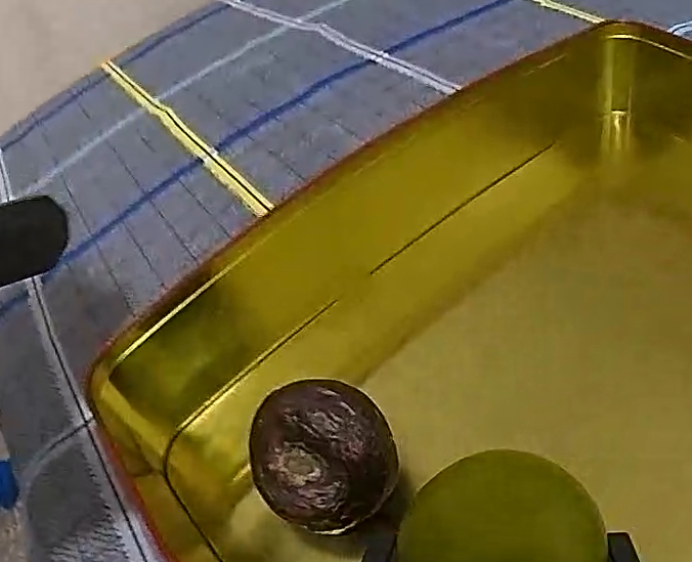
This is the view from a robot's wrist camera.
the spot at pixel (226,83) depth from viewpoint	36.8 centimeters
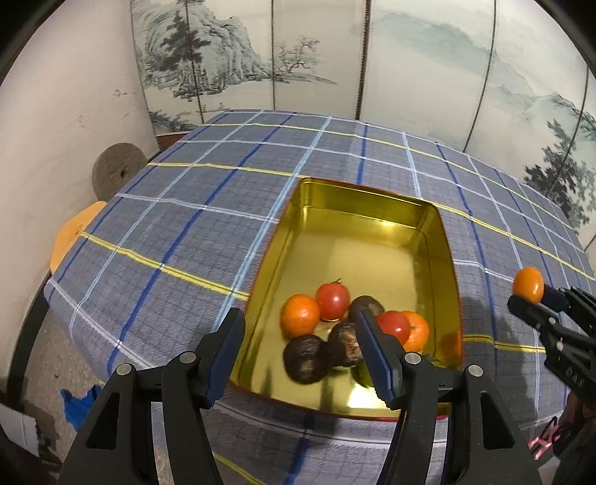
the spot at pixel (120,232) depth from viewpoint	27.4 centimeters
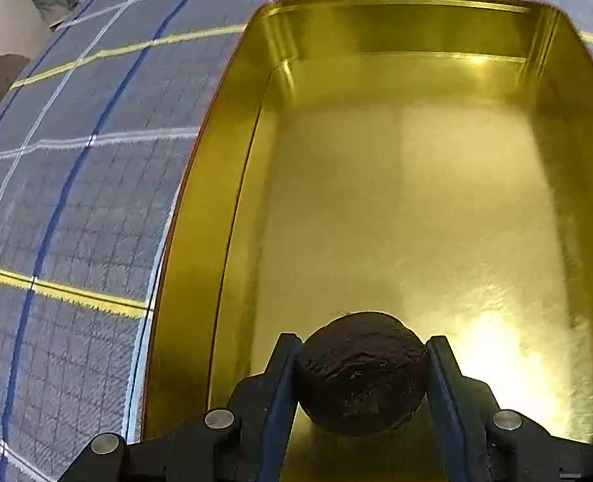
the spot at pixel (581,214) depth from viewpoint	14.7 centimeters
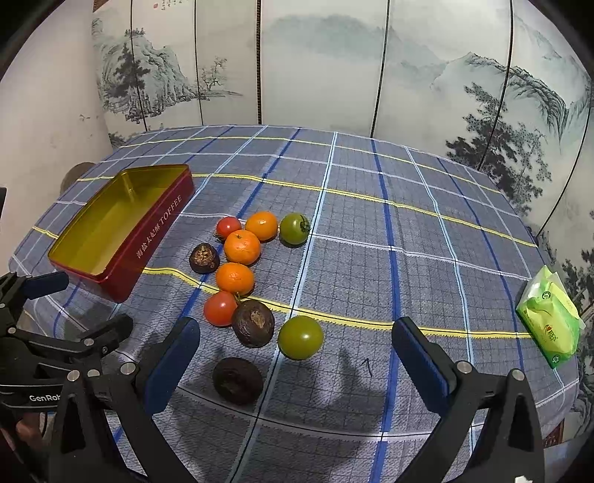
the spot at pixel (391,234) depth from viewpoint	29.2 centimeters
